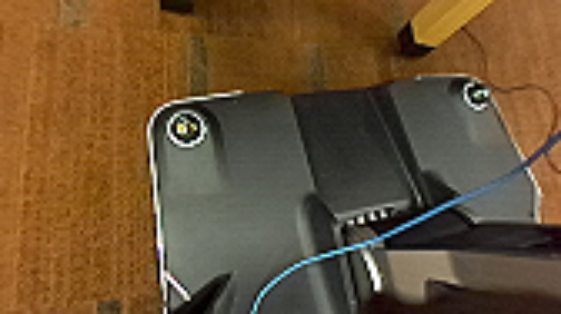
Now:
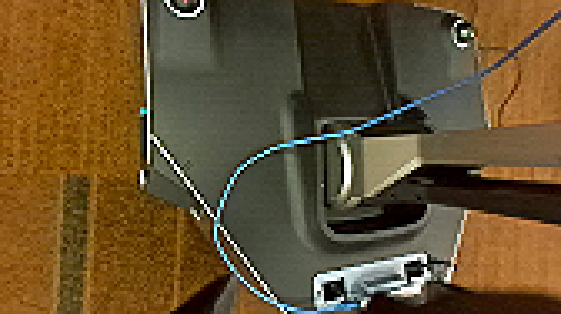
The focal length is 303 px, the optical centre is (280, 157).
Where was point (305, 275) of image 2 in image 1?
out of view
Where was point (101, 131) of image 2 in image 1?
[130, 251]
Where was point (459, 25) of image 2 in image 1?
[469, 88]
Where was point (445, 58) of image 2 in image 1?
[464, 124]
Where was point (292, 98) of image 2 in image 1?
[305, 202]
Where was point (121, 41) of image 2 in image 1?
[144, 160]
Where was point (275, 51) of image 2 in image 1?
[281, 159]
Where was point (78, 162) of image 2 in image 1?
[109, 286]
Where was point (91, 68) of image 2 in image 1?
[118, 191]
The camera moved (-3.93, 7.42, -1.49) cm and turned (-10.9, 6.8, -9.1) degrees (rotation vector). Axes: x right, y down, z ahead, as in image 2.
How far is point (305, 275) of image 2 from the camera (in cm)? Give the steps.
Same point in image 1: out of view, so can't triangulate
Depth by eye ≈ 45.5 cm
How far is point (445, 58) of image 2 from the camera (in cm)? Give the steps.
Same point in image 1: (464, 124)
Lens distortion: small
With the camera's turn undone = (464, 124) rotated by (10.9, -6.8, 9.1) degrees = (430, 94)
Disparity in y = 94 - 58 = 36 px
Pixels from centre = 94 - 157 = -63 px
Depth = (focal length × move down - pixels from centre × move ahead) / disparity = (303 × 7.42 - (-63) × (-1.49)) / 36 = (2248.26 - 93.87) / 36 = 2154.39 / 36 = 59.8 cm
